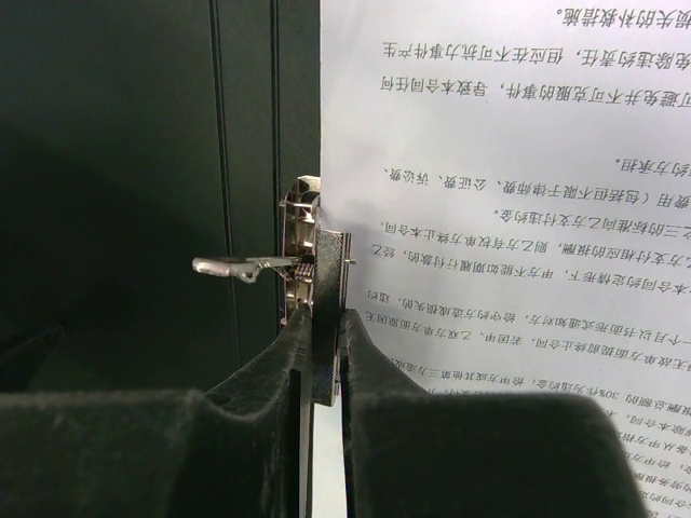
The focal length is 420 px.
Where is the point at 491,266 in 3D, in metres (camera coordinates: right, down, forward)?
(0.046, 0.001, 0.137)

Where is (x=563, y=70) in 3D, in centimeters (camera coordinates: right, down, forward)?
(5.6, -5.0, 11.0)

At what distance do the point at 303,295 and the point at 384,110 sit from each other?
71 millimetres

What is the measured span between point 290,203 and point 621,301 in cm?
11.2

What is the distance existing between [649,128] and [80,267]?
216 mm

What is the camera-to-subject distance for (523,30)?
10.9cm

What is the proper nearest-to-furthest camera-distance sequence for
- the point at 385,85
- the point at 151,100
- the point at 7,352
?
the point at 385,85 < the point at 151,100 < the point at 7,352

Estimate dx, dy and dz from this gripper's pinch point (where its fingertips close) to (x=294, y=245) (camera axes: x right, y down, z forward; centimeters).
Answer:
(-1.4, -2.5, 0.3)

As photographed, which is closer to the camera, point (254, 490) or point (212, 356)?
point (254, 490)

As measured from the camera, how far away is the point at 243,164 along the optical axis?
14.6 cm

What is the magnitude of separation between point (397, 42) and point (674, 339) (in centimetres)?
12.7

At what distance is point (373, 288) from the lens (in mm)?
150

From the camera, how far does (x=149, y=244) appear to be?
0.171 m

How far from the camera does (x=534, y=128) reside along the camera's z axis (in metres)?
0.117

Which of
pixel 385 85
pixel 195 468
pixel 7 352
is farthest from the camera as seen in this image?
pixel 7 352

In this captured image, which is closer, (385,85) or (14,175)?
(385,85)

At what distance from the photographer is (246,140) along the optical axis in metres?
0.142

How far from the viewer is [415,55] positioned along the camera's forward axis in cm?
11.7

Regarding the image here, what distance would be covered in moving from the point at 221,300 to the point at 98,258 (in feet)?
0.194

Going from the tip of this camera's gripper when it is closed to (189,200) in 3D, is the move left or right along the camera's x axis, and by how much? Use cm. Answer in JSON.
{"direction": "left", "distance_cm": 5.4}

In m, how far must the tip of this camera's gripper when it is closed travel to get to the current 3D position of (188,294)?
0.068

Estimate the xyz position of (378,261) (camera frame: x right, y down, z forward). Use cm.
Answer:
(1.0, 0.0, 14.6)

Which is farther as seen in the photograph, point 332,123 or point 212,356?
point 212,356

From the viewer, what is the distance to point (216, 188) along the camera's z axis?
153 millimetres

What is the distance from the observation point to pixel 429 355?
0.512 feet

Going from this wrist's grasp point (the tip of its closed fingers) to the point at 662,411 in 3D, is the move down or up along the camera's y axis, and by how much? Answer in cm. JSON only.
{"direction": "down", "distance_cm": 3.3}

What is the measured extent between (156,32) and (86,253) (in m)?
0.099
